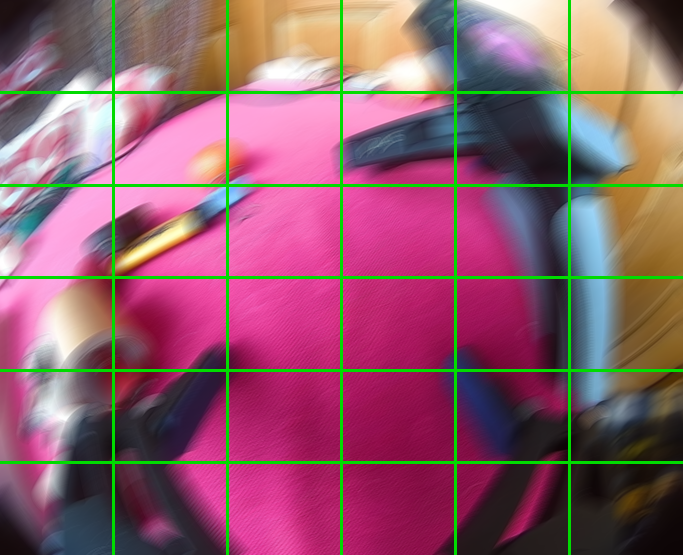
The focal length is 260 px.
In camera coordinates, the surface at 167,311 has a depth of 124 millimetres.
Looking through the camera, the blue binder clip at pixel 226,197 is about 166 millimetres away.
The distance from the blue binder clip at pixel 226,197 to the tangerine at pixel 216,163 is 36 millimetres.
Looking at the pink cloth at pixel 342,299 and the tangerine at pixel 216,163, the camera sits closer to the pink cloth.
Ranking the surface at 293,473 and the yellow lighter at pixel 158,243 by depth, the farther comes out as the yellow lighter at pixel 158,243.
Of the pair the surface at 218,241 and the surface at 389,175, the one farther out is the surface at 389,175.
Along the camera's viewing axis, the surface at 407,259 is 146 millimetres out.
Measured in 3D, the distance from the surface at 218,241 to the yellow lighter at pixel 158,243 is 43 millimetres.
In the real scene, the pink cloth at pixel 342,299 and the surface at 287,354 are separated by 39 millimetres, point to point.
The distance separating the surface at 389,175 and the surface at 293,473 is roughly 205 millimetres.
